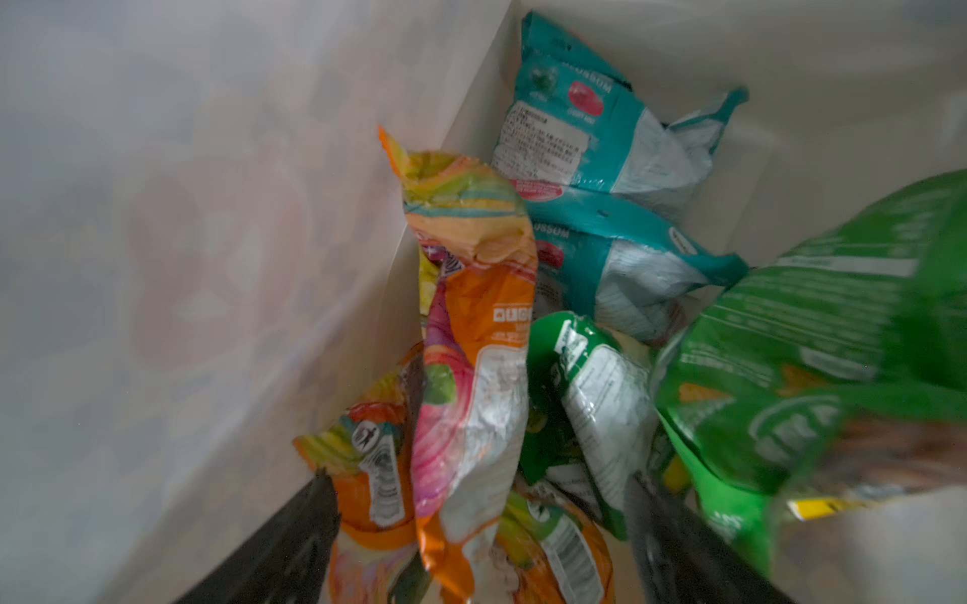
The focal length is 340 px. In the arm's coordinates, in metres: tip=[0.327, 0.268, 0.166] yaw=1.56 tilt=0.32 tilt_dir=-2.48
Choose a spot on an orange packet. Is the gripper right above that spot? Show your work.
Orange packet: at (471, 366)
Spot straight below the gripper: (483, 475)
Gap right in the picture ~ -0.004 m
Gap up in the picture ~ 0.030 m
Picture right, in the arm's axes = (cos(yaw), sin(yaw)) = (cos(1.56), sin(1.56)) = (0.011, 1.000)
Picture up, in the arm's axes = (-sin(yaw), cos(yaw)) = (-1.000, 0.011)
Move = gap right * picture right + gap up * picture up = -0.004 * (0.011, 1.000) + 0.030 * (-1.000, 0.011) = (-0.030, -0.004) m
Goal = tip + move = (0.327, 0.268) + (-0.030, -0.004) = (0.297, 0.264) m
Length of the move = sqrt((-0.030)**2 + (-0.004)**2) = 0.030 m
Lined up (within 0.02 m)? 0.030 >= 0.02, so no
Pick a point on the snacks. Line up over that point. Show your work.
Snacks: at (591, 398)
Spot straight below the gripper: (483, 475)
Gap right in the picture ~ 0.035 m
Gap up in the picture ~ 0.003 m
Picture right, in the arm's axes = (cos(yaw), sin(yaw)) = (cos(1.56), sin(1.56)) = (0.011, 1.000)
Picture up, in the arm's axes = (-sin(yaw), cos(yaw)) = (-1.000, 0.011)
Move = gap right * picture right + gap up * picture up = 0.035 * (0.011, 1.000) + 0.003 * (-1.000, 0.011) = (-0.003, 0.035) m
Goal = tip + move = (0.327, 0.268) + (-0.003, 0.035) = (0.324, 0.303) m
Length of the move = sqrt((-0.003)**2 + 0.035**2) = 0.035 m
Lined up to begin with (within 0.02 m)? 0.035 >= 0.02, so no
